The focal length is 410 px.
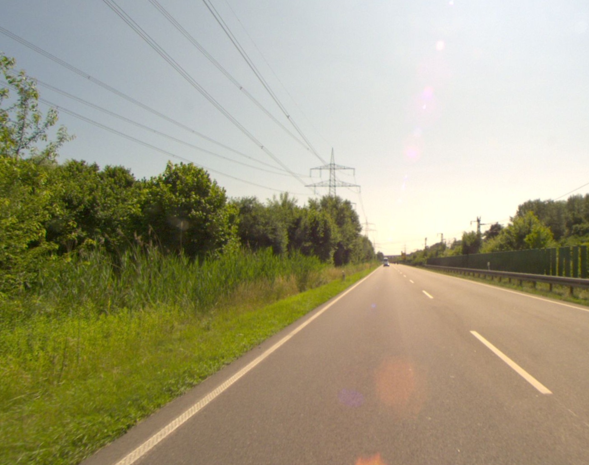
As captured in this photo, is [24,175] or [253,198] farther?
[253,198]

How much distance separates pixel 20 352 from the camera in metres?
8.40

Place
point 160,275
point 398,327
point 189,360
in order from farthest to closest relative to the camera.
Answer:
point 160,275
point 398,327
point 189,360

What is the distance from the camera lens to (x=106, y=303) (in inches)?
473

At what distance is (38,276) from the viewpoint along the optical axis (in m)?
10.9

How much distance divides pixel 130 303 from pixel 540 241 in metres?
23.8

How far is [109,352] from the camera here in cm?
856

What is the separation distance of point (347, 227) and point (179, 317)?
45.1m

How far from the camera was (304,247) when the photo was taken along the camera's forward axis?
39.4 meters

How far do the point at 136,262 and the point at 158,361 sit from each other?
307 inches

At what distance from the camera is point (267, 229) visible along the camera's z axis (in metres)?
25.4

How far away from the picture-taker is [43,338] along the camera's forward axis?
9.59 metres

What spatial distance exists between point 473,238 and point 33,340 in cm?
4766

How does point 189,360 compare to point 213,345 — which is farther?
point 213,345

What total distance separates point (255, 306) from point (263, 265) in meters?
2.76

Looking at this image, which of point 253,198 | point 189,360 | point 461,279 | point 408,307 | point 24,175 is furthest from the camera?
point 461,279

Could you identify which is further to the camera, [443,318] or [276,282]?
[276,282]

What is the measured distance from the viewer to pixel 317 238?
40.6m

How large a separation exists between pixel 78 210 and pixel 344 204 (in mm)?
40549

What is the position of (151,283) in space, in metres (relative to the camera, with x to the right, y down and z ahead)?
(-4.07, 1.56, 13.41)

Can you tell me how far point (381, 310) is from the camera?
13.1m

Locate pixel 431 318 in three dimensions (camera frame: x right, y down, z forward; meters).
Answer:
(3.85, 2.39, 10.77)

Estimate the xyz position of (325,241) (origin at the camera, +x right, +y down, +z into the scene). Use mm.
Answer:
(3460, 970, 42017)
